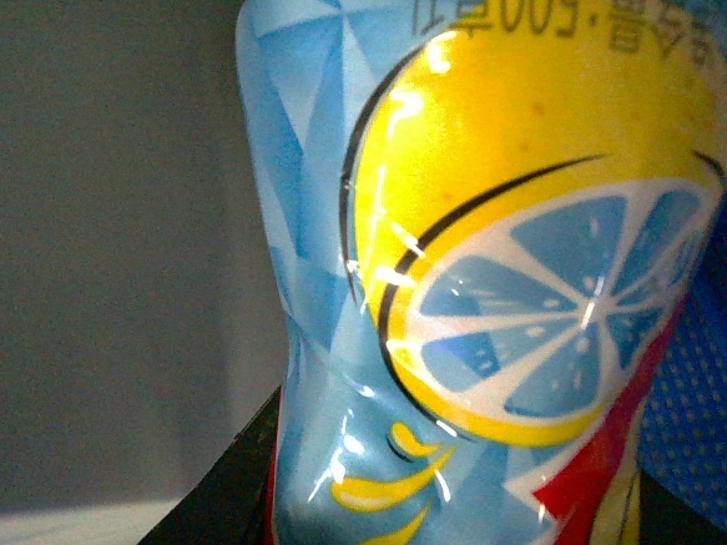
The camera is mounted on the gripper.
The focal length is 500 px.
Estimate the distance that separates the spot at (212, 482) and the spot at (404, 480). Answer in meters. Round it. Roughly 0.03 meters
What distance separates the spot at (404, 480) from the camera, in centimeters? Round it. Roughly 7 centimeters
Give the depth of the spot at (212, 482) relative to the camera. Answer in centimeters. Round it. Roughly 7 centimeters
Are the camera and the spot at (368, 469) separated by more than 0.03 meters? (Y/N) Y
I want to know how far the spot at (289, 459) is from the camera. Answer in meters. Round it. Roughly 0.07 meters
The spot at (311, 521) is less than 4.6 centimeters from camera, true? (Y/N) N
